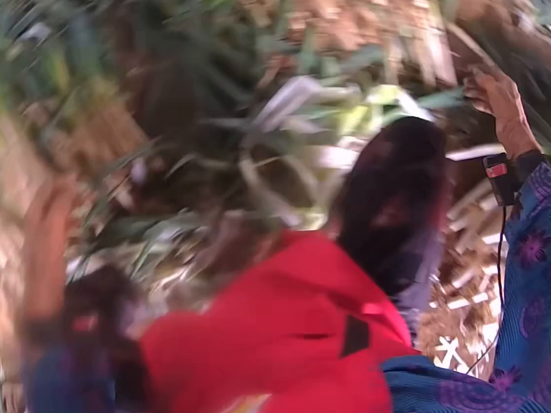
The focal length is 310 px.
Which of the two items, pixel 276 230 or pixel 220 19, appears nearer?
pixel 276 230

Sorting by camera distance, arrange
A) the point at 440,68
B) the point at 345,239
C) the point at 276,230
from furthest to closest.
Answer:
the point at 440,68 > the point at 276,230 > the point at 345,239

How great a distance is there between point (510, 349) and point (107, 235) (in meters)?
0.874

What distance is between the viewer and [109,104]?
69.0 centimetres

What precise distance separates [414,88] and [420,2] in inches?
10.60

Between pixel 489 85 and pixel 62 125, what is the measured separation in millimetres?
900

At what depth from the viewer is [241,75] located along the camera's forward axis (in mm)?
711

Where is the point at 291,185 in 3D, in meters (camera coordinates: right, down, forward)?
(0.034, -0.044, 0.640)

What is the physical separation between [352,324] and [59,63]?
95.7 centimetres

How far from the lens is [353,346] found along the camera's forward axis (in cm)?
31.0

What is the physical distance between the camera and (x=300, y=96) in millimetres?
654

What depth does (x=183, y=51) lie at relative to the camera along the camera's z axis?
0.758 m

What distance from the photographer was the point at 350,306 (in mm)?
350

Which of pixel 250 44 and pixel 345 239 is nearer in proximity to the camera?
pixel 345 239

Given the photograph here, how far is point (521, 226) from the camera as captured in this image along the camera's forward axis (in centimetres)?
32.8

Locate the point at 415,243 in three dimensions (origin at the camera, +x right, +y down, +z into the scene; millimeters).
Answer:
(183, 47, 366)

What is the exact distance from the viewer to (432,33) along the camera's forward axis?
2.494 ft

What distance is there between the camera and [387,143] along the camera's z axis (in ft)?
1.232

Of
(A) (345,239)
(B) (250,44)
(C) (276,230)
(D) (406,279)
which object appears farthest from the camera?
(B) (250,44)

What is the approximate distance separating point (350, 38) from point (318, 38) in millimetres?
88

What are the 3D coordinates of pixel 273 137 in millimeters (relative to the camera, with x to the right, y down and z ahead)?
(-5, -152, 666)

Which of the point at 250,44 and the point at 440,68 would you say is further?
the point at 440,68

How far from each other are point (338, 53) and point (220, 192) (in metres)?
0.474
